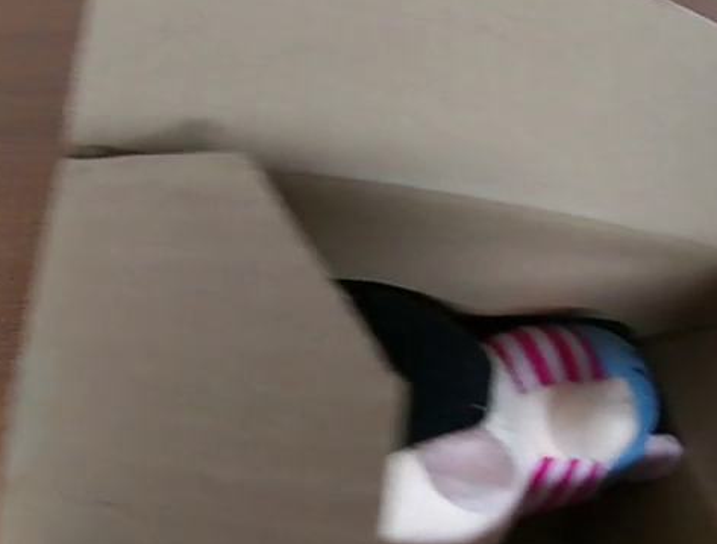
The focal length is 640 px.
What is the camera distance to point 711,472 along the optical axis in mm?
204

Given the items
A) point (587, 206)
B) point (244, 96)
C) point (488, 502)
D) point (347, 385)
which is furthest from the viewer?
point (488, 502)

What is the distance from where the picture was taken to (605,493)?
10.40 inches

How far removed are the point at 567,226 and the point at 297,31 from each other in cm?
7.7

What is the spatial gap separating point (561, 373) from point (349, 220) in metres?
0.111

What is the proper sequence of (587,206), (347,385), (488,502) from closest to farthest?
1. (347,385)
2. (587,206)
3. (488,502)

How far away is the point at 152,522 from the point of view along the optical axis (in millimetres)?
89

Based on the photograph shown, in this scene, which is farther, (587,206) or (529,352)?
(529,352)

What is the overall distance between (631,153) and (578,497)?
0.441ft

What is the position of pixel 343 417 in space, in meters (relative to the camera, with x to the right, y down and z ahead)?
(-0.002, 0.021, 0.090)

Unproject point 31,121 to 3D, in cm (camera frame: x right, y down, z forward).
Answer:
(-15.0, -7.1, 26.4)

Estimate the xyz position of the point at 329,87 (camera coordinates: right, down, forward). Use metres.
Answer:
(-0.005, -0.038, 0.127)

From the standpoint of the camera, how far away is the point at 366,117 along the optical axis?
0.129m

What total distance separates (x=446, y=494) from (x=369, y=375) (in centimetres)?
8.3

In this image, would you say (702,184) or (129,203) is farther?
(702,184)

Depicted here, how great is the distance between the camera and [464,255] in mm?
173

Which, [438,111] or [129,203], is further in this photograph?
[438,111]

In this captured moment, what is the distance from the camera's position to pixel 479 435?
17.1 centimetres

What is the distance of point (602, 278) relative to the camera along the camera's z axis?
0.609 feet

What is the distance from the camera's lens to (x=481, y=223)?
15.0cm

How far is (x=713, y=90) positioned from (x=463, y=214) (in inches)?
3.67

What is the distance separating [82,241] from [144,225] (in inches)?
0.49

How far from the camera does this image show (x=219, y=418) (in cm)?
9.2
